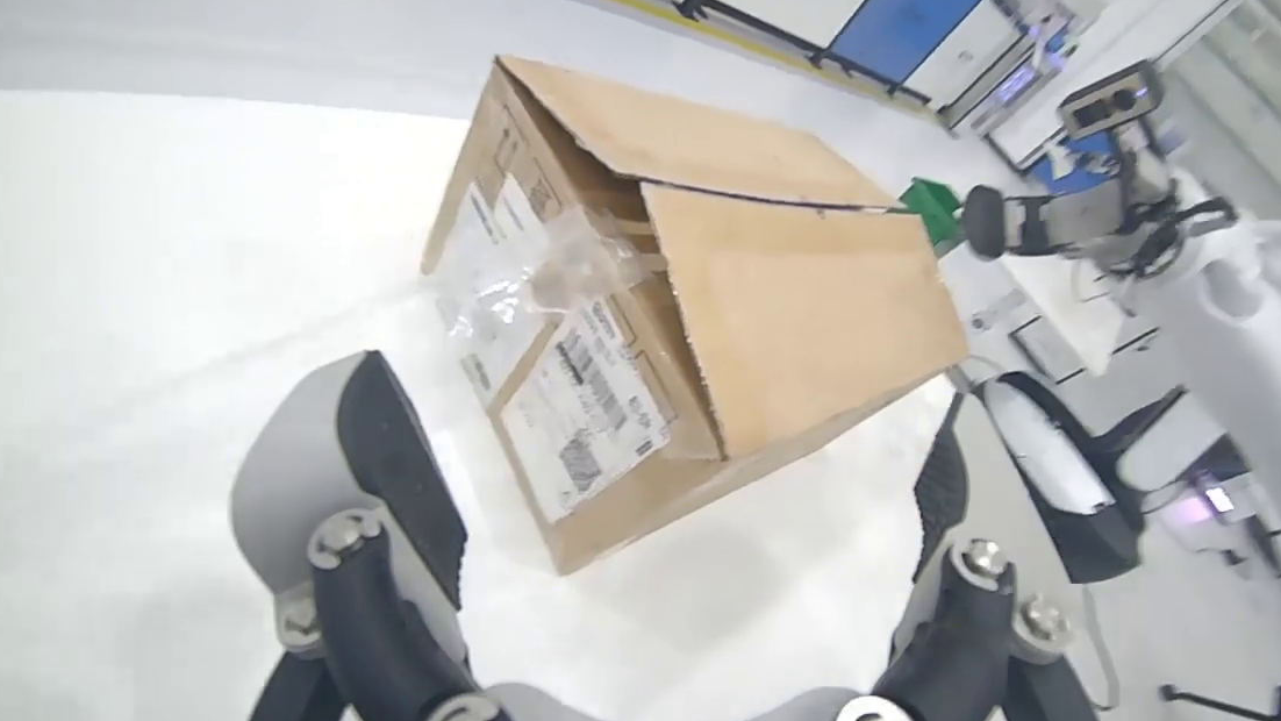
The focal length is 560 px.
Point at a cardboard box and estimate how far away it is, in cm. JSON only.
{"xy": [771, 320], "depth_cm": 26.6}
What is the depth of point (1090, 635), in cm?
190.7
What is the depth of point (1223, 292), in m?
0.398
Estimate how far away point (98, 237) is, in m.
0.280
